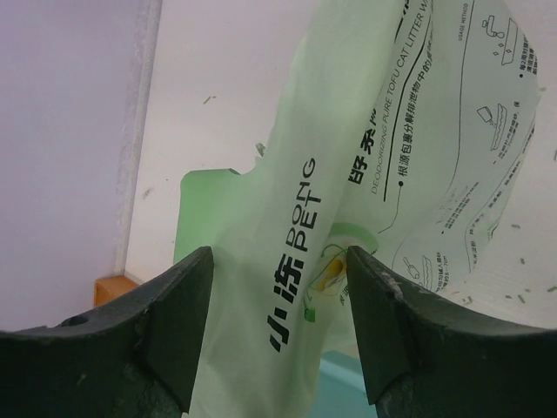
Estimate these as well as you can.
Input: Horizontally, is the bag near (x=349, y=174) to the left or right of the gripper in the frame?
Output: right
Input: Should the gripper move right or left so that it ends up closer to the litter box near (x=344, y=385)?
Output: right
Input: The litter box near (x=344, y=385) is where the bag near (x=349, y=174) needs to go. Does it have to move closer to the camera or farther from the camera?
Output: farther
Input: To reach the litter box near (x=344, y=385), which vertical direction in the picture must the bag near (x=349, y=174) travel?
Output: down
